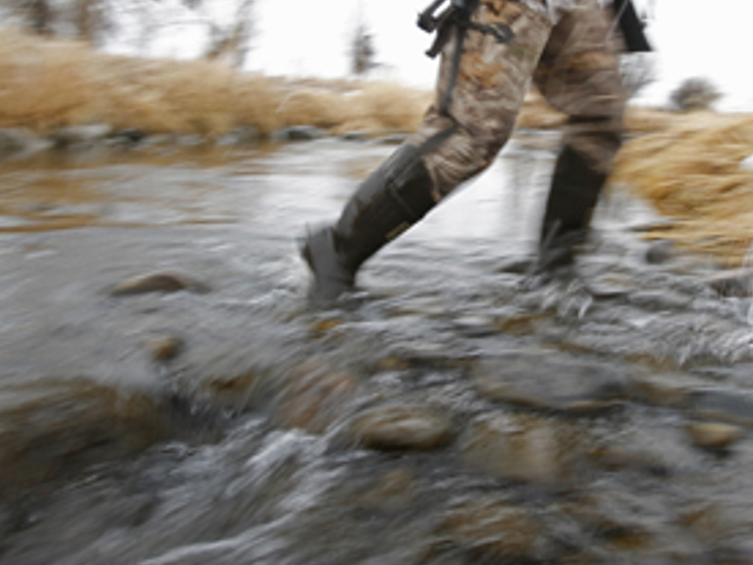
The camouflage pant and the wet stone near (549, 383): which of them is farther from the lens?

camouflage pant

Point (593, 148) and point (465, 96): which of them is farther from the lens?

point (593, 148)

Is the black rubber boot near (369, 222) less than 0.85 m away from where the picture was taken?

No.

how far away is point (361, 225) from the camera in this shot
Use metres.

2.0

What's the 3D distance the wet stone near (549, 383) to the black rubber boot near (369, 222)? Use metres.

0.6

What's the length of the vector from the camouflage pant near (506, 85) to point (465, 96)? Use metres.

0.1

